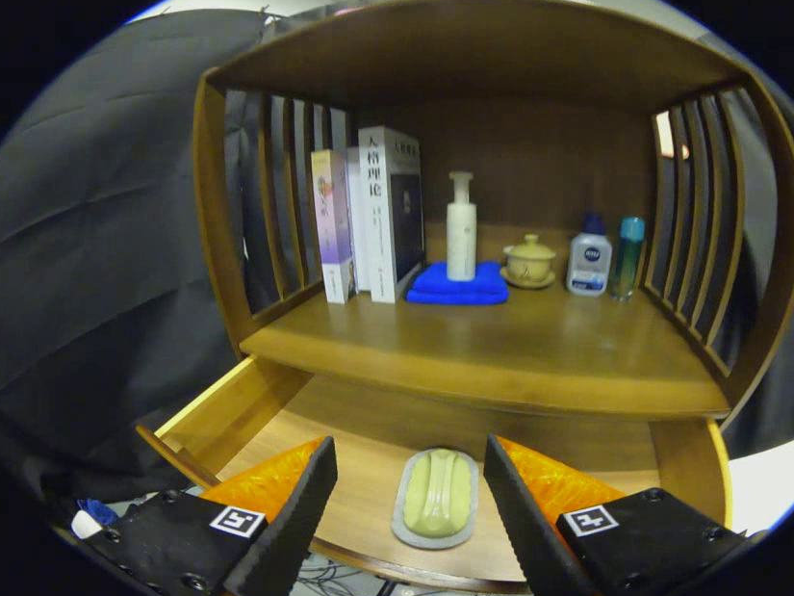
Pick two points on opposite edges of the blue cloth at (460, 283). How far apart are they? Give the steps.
True span: about 12.2 cm
Edges: (414, 283), (505, 283)
Span in pixels = 505 - 414 = 91 px
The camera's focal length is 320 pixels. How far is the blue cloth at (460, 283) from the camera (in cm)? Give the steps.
Distance from the camera = focal length * true span / span in pixels = 320 * 12.2 / 91 = 42.9 cm
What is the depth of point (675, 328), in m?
0.31
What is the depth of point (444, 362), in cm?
28.8
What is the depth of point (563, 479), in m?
0.09
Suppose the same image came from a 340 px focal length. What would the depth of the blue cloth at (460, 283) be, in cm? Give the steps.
Distance from the camera = focal length * true span / span in pixels = 340 * 12.2 / 91 = 45.6 cm
